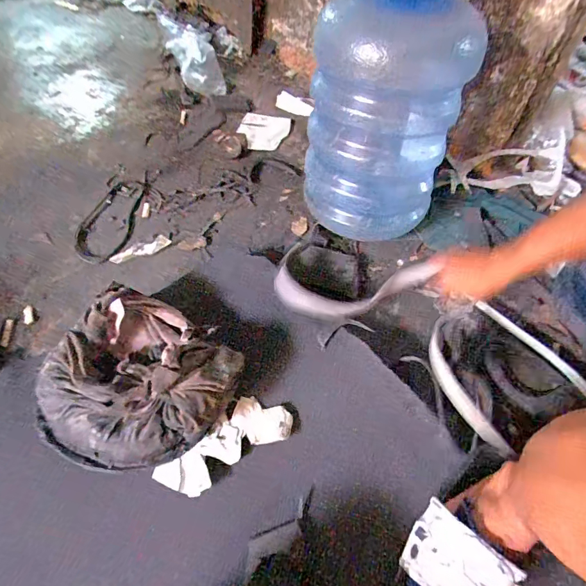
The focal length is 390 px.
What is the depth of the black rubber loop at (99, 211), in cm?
80.0
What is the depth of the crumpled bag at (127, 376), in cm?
51.8
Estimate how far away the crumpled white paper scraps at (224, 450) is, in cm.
50.8
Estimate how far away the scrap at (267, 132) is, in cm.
106.5
